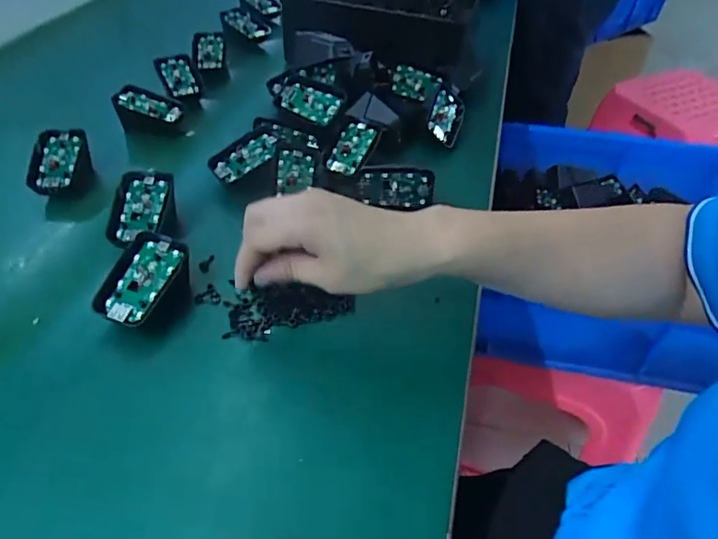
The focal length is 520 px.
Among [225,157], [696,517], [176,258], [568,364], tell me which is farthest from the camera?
[568,364]

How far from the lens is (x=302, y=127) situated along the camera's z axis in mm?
503

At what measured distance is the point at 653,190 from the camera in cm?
82.3

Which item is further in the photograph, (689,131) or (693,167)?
(689,131)

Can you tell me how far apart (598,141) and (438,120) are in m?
0.408

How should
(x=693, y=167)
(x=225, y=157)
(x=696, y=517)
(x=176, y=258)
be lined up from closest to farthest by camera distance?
(x=696, y=517) < (x=176, y=258) < (x=225, y=157) < (x=693, y=167)

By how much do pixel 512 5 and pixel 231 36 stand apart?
1.759 ft

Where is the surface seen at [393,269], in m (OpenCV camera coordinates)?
(0.020, 0.000, 0.309)

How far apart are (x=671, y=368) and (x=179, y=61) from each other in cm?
69.8

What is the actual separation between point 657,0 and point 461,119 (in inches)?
62.79

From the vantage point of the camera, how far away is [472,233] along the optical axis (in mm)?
322

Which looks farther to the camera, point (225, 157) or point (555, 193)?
point (555, 193)

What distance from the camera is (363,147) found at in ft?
1.644

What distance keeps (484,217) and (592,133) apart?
602mm

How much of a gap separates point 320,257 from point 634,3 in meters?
1.784

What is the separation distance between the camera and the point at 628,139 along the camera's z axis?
0.842 metres

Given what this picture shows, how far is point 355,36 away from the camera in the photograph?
71.3cm

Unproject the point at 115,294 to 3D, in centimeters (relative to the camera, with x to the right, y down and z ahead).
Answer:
(-16.8, 1.7, 36.2)

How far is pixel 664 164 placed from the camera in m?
0.818

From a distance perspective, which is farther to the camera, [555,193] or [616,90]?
[616,90]

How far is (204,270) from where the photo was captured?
0.412 meters

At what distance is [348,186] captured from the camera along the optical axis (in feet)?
1.561

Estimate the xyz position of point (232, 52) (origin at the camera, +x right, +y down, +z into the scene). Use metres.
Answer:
(-0.174, -0.296, 0.717)
